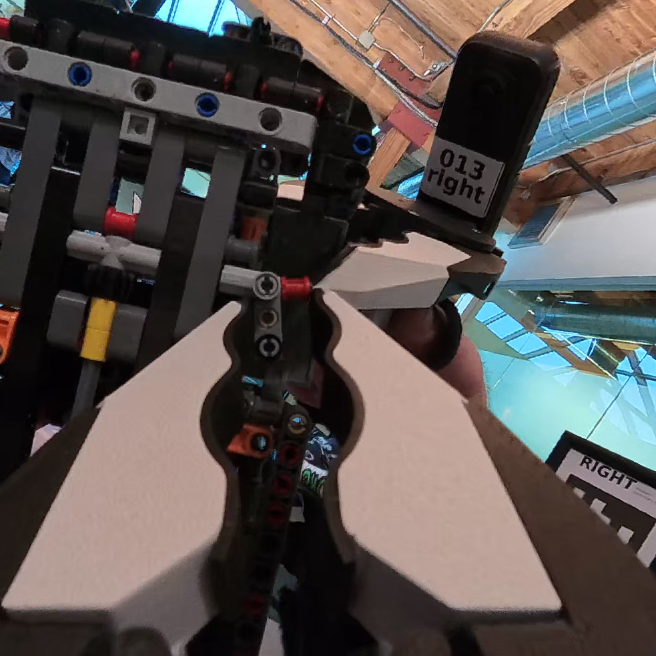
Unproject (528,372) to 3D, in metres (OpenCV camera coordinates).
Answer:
(1.193, 0.283, 3.355)

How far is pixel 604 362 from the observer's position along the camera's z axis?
4.129 meters

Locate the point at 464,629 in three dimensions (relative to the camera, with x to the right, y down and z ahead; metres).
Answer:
(0.015, 0.035, 0.061)

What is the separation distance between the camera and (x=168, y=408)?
91 mm

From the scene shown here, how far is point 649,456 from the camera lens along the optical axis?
2308 mm

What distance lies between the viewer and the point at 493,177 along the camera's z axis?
0.272 metres

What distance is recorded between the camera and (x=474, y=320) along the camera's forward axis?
436.2cm

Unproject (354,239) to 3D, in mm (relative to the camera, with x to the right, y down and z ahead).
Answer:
(11, -40, 253)

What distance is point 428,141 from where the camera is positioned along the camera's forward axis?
4.235m

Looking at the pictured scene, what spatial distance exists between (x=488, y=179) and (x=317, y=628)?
214mm

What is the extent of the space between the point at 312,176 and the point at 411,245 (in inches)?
2.88

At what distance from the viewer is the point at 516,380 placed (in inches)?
133.25

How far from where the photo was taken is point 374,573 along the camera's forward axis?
0.067 m

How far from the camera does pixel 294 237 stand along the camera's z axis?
0.499 feet
